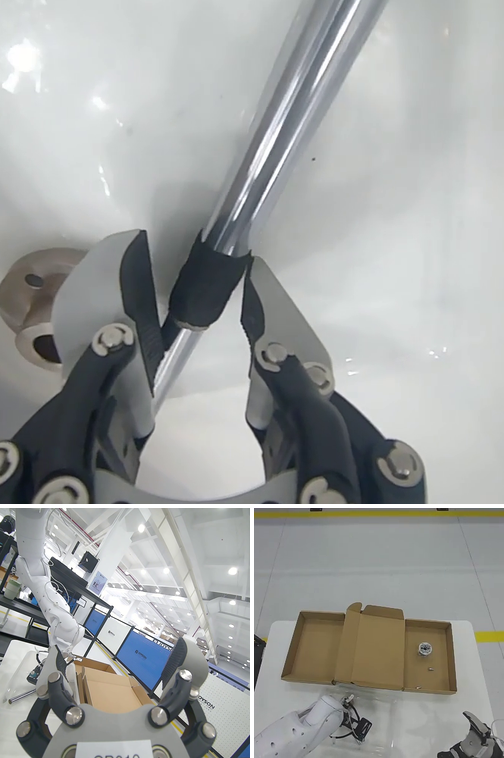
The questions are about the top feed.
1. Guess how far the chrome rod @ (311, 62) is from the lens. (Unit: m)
It's roughly 0.09 metres from the lens.
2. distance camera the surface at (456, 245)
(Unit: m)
0.14 metres, roughly.
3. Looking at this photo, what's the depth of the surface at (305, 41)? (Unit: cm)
It's 9 centimetres away.
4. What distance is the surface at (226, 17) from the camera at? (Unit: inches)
Its depth is about 3 inches.
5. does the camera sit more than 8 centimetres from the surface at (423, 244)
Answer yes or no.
Yes
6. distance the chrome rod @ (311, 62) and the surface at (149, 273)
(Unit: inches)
My estimate is 3 inches.
